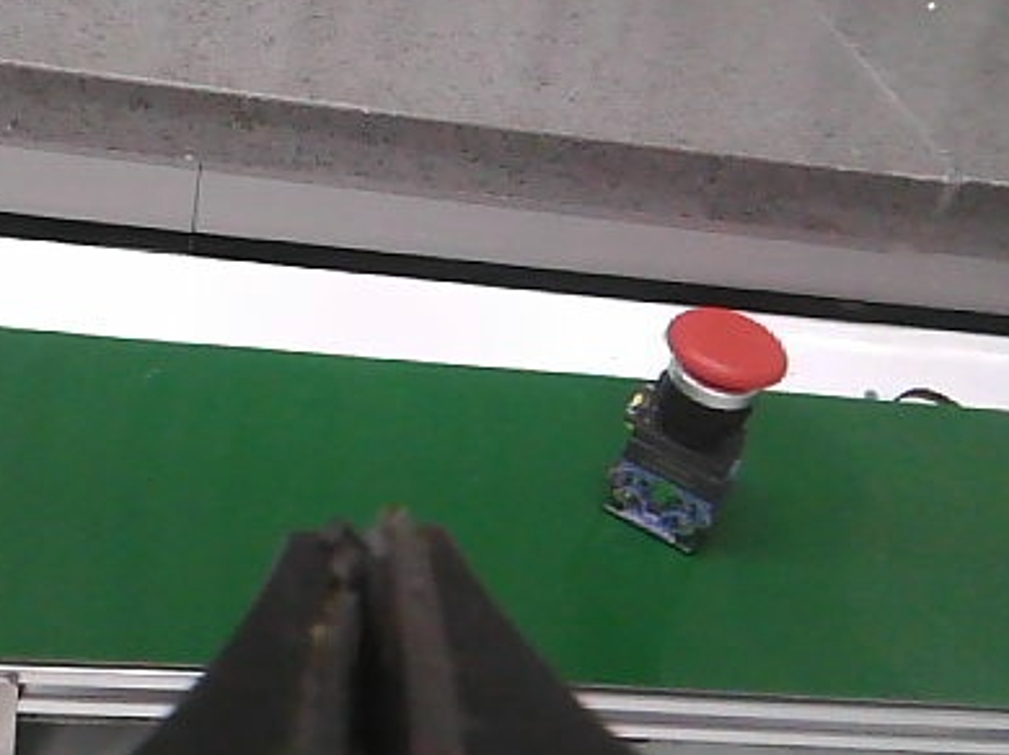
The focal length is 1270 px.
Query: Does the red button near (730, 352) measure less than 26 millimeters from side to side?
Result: Nope.
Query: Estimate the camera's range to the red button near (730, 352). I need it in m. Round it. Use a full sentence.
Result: In this image, the depth of the red button near (730, 352) is roughly 0.41 meters.
